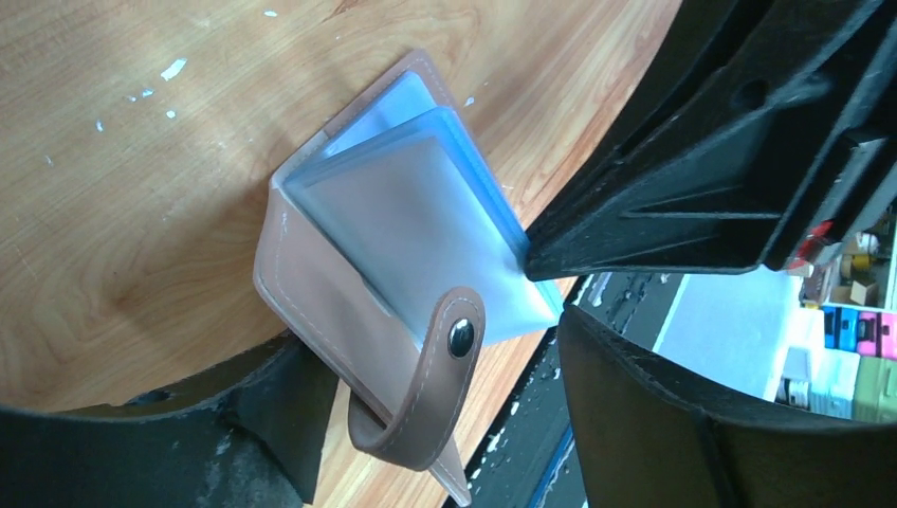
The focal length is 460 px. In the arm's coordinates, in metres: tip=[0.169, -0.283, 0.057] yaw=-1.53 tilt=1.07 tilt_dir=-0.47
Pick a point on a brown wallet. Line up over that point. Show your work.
Brown wallet: pixel (350, 332)
Going straight down, the gripper lands at: (368, 298)
Offset right in the picture ~ -0.040 m
Offset up in the picture ~ -0.001 m
Picture right, in the arm's axes = (cos(yaw), sin(yaw)) = (cos(-1.53), sin(-1.53)) = (0.041, -0.999)
Picture up, in the arm's axes = (-sin(yaw), cos(yaw)) = (0.999, 0.041)
Move = offset right * picture right + offset up * picture up = -0.040 * (0.041, -0.999) + (-0.001) * (0.999, 0.041) = (-0.003, 0.040) m
Goal = tip + move = (0.169, -0.283) + (-0.003, 0.040) = (0.166, -0.243) m
Distance to move = sqrt((-0.003)**2 + 0.040**2) = 0.040 m
Already lined up (within 0.02 m)? 0.040 >= 0.02, so no
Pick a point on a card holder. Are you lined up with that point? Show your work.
Card holder: pixel (390, 253)
Going straight down, the gripper lands at: (368, 298)
Offset right in the picture ~ -0.018 m (measured in the arm's xy plane; from this camera angle, the point appears right of the landing spot)
Offset up in the picture ~ 0.020 m
Picture right, in the arm's axes = (cos(yaw), sin(yaw)) = (cos(-1.53), sin(-1.53)) = (0.041, -0.999)
Picture up, in the arm's axes = (-sin(yaw), cos(yaw)) = (0.999, 0.041)
Move = offset right * picture right + offset up * picture up = -0.018 * (0.041, -0.999) + 0.020 * (0.999, 0.041) = (0.019, 0.019) m
Goal = tip + move = (0.169, -0.283) + (0.019, 0.019) = (0.188, -0.264) m
Distance to move = sqrt(0.019**2 + 0.019**2) = 0.027 m
Lined up (within 0.02 m)? 0.027 >= 0.02, so no
